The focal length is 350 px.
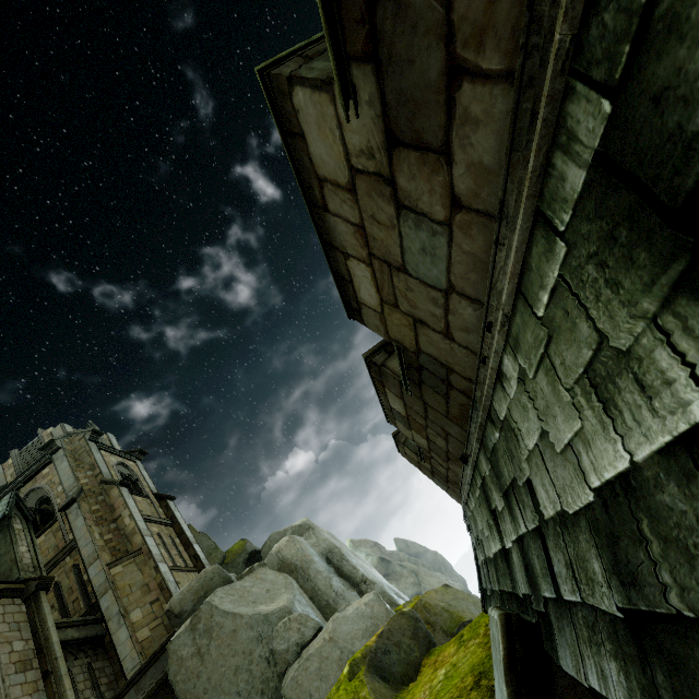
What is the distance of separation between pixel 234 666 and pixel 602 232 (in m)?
16.7

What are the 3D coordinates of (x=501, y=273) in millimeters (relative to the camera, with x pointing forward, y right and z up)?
(1849, 806, 401)

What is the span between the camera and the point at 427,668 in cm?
709

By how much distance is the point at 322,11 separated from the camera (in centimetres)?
167

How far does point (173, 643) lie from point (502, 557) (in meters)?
15.1

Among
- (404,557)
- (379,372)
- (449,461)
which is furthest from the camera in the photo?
(404,557)

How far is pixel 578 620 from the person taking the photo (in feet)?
6.19

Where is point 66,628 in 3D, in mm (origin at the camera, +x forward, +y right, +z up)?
(13812, -11201, -11028)

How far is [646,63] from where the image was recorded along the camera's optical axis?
76 cm

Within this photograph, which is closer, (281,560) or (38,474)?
(281,560)

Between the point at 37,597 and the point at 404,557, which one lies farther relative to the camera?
the point at 404,557

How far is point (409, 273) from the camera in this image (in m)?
2.75

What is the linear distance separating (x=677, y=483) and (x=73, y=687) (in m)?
19.8

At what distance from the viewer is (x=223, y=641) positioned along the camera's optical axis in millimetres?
12680

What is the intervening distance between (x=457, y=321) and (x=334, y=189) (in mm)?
1385

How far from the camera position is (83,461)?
21.1 m

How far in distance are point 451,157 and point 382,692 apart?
355 inches

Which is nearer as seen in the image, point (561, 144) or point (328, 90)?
point (561, 144)

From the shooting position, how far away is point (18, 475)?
21.5 metres

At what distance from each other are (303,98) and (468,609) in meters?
19.5

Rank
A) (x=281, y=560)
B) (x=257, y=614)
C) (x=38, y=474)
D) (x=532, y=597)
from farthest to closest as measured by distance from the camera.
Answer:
(x=38, y=474)
(x=281, y=560)
(x=257, y=614)
(x=532, y=597)

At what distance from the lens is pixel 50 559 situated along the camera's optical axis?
56.4ft

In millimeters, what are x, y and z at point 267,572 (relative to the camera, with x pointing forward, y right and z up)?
(16266, -3838, -10395)
